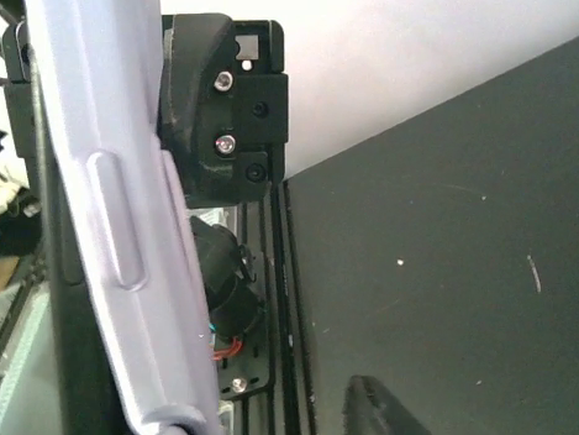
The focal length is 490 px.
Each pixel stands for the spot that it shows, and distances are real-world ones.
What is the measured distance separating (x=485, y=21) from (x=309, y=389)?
542 mm

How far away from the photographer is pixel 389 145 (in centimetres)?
68.2

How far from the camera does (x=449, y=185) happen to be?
0.571 m

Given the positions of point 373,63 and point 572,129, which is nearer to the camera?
point 572,129

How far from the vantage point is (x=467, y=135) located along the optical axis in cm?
61.6

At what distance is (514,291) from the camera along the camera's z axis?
0.440 metres

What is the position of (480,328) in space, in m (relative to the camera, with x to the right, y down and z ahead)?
(0.168, 0.098, 0.431)

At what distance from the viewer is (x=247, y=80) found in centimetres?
16.6

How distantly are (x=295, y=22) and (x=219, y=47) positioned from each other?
0.559 m

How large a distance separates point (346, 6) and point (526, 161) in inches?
12.09

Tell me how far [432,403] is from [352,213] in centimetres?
27.4

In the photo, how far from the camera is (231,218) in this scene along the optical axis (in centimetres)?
73.8

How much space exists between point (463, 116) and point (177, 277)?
644 mm

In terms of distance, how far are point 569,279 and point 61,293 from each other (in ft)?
1.475

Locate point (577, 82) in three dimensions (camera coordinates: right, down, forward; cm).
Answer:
(33.6, -15.8, 58.6)

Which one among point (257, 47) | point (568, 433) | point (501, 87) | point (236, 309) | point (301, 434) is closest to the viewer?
point (257, 47)

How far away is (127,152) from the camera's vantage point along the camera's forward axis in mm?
59

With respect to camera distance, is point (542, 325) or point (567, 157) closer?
point (542, 325)

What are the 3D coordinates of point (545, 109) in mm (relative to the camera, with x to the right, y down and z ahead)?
(297, -125, 579)

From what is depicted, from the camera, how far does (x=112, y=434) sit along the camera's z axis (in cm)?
7.1

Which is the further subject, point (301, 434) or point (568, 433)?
point (301, 434)

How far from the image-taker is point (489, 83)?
0.665m

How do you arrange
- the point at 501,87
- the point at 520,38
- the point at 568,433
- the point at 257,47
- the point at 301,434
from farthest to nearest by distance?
1. the point at 520,38
2. the point at 501,87
3. the point at 301,434
4. the point at 568,433
5. the point at 257,47
